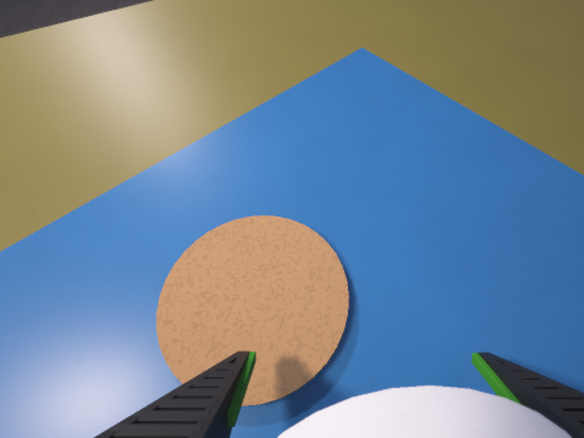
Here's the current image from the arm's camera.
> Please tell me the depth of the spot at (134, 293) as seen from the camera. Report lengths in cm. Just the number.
16.6
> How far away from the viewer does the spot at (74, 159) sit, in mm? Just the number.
219
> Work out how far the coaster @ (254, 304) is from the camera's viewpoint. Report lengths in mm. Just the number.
152
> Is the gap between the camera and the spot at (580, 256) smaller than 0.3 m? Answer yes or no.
yes
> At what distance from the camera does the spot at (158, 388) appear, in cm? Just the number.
14.2
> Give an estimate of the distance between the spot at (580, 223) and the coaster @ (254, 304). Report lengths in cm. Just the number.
18.5
